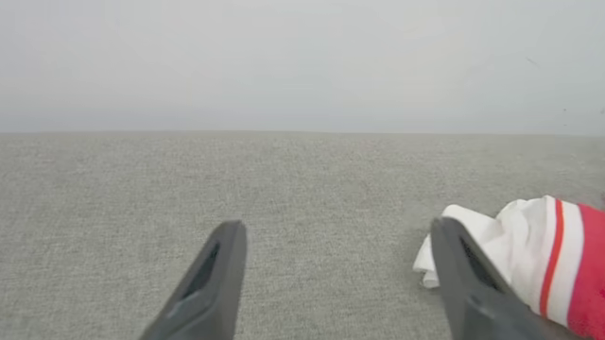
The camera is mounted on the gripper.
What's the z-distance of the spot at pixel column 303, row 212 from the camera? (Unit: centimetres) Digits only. 28.5
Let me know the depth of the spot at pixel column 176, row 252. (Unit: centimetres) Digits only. 25.3
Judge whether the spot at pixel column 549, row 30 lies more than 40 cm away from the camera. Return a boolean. true
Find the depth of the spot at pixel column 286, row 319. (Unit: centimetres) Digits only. 22.1
